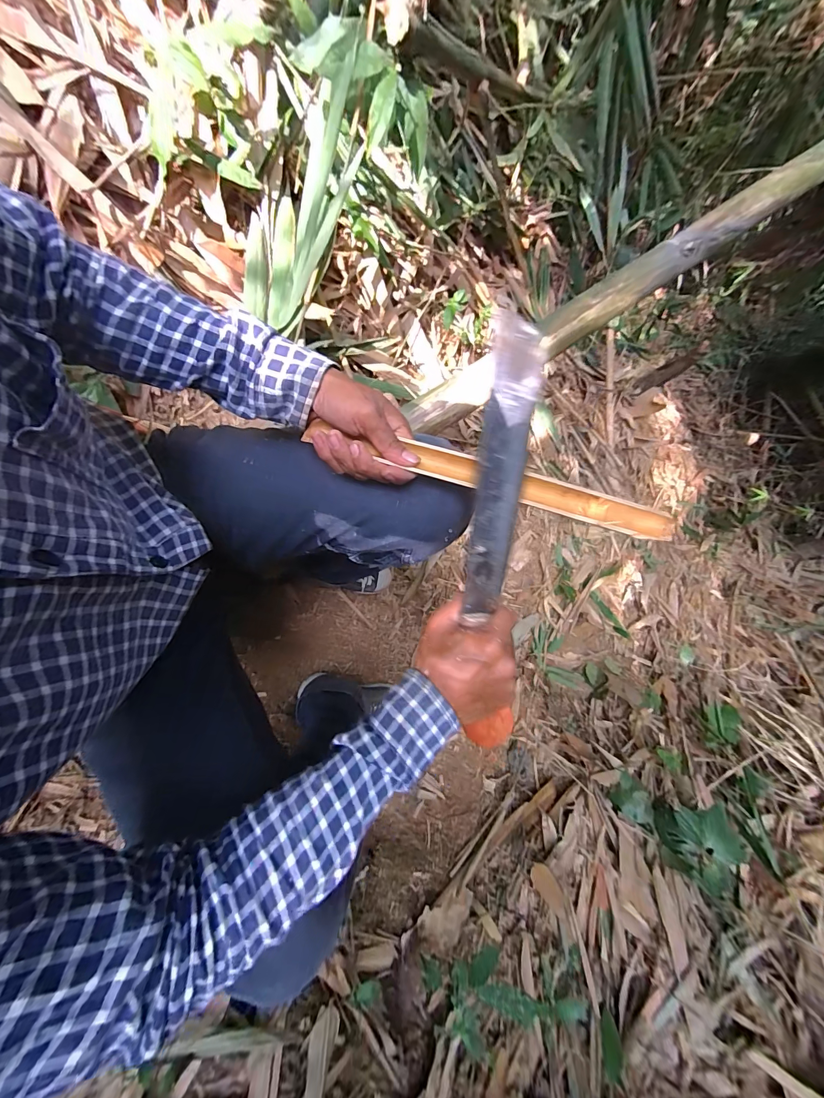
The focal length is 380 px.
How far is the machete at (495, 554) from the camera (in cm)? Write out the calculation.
Opposite edges: (517, 313), (479, 746)
Physical span ~ 38.7 cm
Span in the image = sqrt((517 - 479)**2 + (746 - 313)**2) = 435 px
Depth = focal length * physical span / span in the image = 380 * 38.7 / 435 = 33.8 cm
